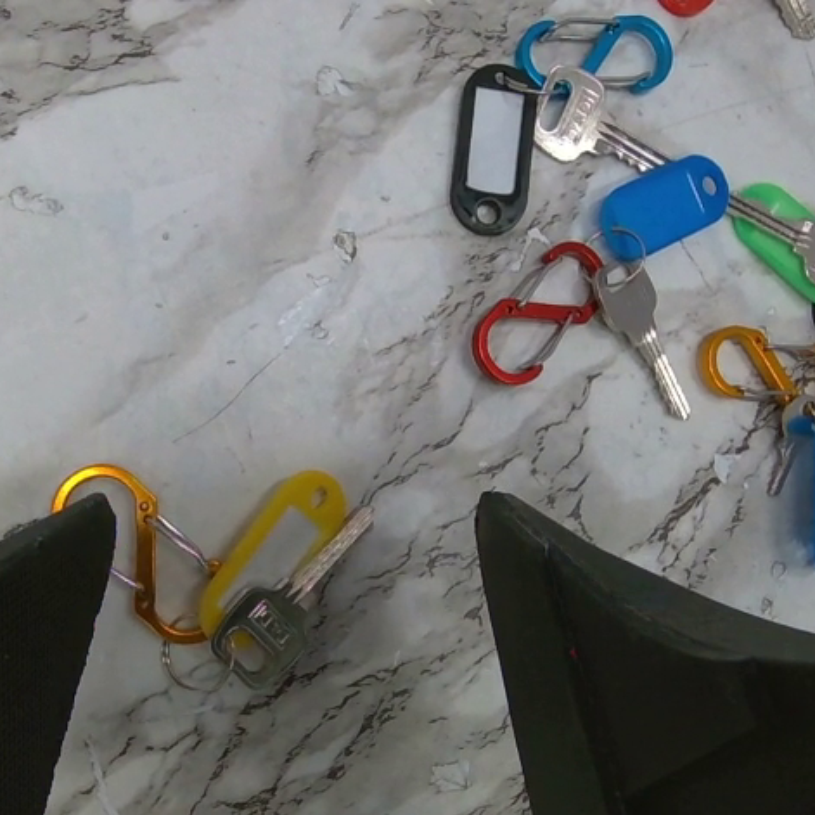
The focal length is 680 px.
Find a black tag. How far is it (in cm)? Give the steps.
Pixel: (492, 156)
Opposite edges: (484, 234), (503, 66)
Span in pixels = sqrt((503 - 484)**2 + (234 - 66)**2) = 169 px
Physical span ~ 4.9 cm
Depth = focal length * physical span / span in pixels = 680 * 4.9 / 169 = 19.7 cm
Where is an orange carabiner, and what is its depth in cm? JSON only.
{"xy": [146, 518], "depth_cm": 16.5}
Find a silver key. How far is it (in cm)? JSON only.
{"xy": [630, 301], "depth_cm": 19.8}
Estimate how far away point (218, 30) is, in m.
0.179
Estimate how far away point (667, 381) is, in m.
0.201
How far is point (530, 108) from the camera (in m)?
0.193
